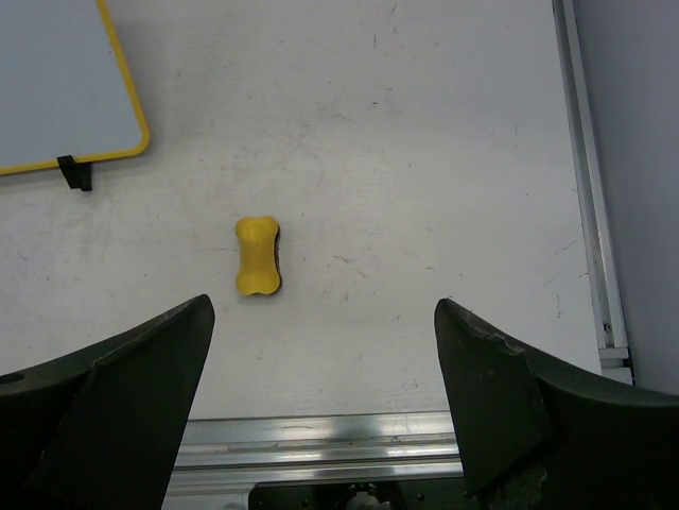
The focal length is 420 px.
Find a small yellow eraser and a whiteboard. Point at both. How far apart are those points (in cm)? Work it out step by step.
Small yellow eraser: at (258, 276), depth ≈ 37.7 cm
Whiteboard: at (69, 103), depth ≈ 36.0 cm
Gap across the image ≈ 22.3 cm
Depth gap = 37.7 − 36.0 = 1.7 cm
Straight-line distance = √(gap across the image² + depth gap²) = √(22.3² + 1.7²) = 22.4 cm
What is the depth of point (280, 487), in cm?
36.4
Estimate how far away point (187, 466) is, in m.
0.376
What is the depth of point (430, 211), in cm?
40.2
